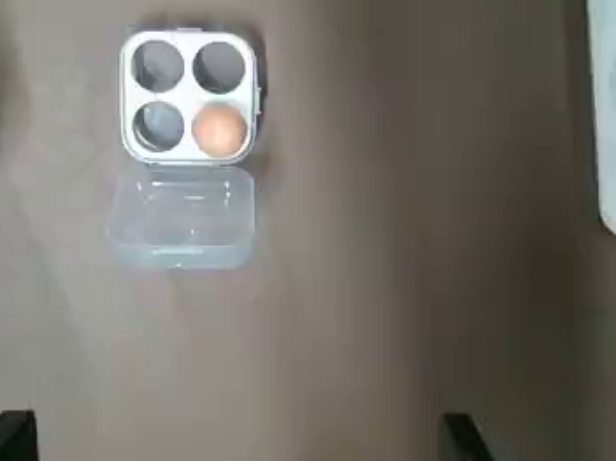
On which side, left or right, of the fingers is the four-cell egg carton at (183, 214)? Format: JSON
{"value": "left"}

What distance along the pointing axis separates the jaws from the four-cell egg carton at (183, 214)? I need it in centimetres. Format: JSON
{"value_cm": 35.2}

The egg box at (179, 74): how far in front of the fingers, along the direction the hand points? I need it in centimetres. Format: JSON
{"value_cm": 39.4}

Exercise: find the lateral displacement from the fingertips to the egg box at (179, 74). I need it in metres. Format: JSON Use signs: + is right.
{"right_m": -0.076}

